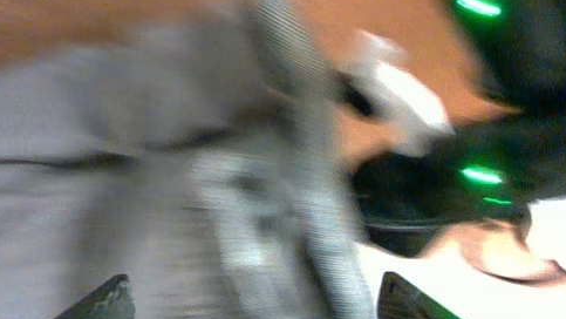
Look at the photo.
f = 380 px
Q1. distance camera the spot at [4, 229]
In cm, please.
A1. About 23.2 centimeters

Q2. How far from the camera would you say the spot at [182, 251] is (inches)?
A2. About 10.9 inches

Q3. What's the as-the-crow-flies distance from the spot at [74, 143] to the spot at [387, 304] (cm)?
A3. About 24.3 centimeters

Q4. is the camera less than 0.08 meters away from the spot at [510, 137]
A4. No

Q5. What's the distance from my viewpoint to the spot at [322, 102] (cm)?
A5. About 25.2 centimeters

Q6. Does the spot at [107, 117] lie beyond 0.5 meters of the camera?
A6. No

